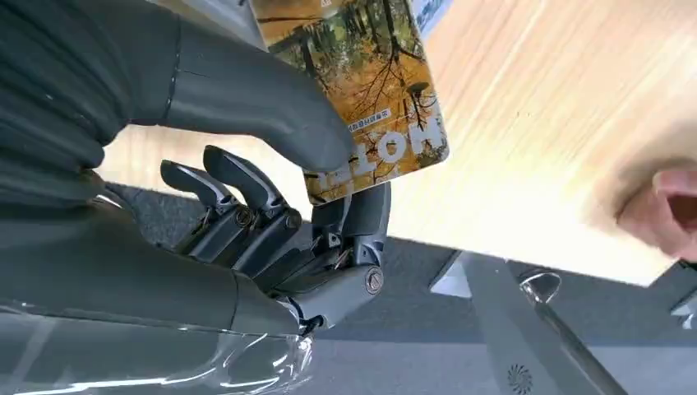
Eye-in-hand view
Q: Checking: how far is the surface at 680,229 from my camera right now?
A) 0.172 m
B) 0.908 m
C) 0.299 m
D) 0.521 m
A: C
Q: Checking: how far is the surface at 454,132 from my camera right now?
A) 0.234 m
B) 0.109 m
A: A
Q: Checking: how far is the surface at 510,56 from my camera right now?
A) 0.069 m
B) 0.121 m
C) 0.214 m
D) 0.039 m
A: C
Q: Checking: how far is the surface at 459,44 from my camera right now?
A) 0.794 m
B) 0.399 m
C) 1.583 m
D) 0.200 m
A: D
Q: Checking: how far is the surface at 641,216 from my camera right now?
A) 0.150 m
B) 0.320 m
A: B
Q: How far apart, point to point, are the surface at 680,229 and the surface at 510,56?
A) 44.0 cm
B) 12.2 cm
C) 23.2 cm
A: C
